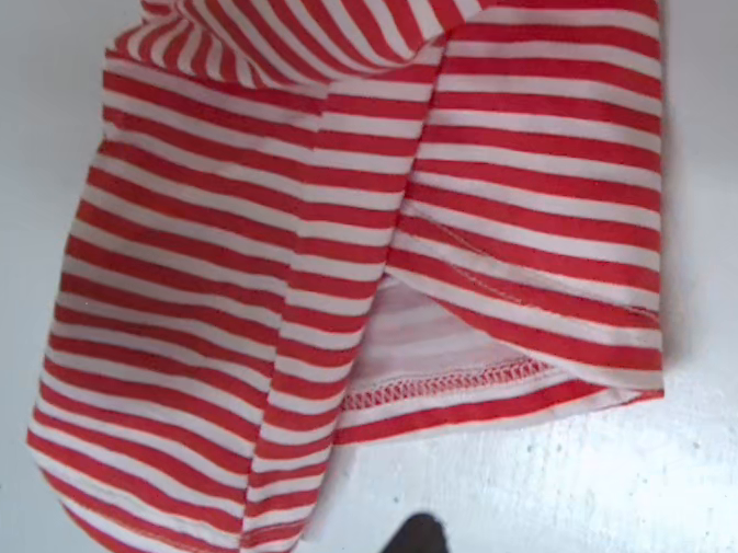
point 75,367 to point 282,122 depth separation: 4.6 centimetres
farther from camera (point 719,394 vs point 389,383): point 389,383
measured depth of point 636,229: 18.1 centimetres
